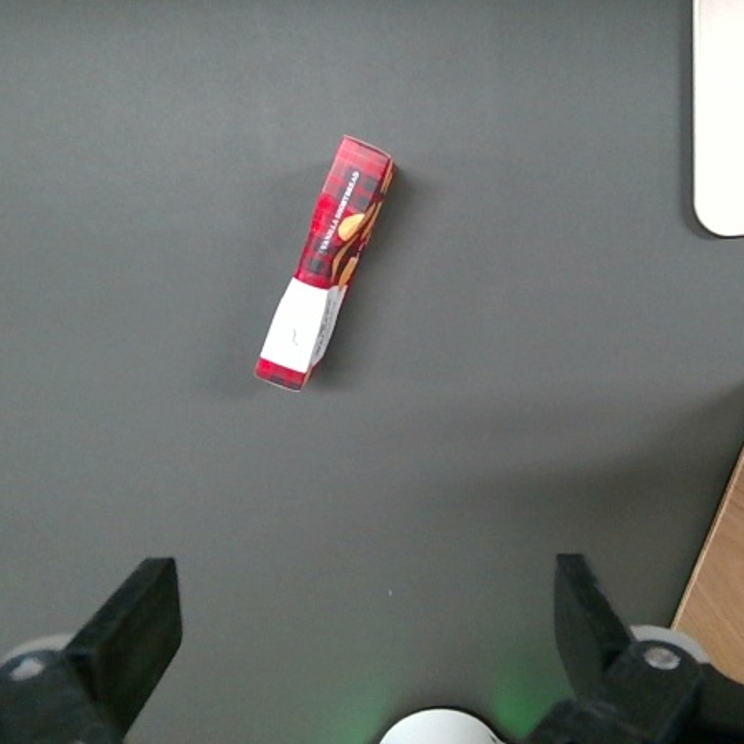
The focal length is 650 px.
Robot, how far are your fingertips from the red cookie box @ x=324, y=263 in cm? Leave out the unit. -> 40.3
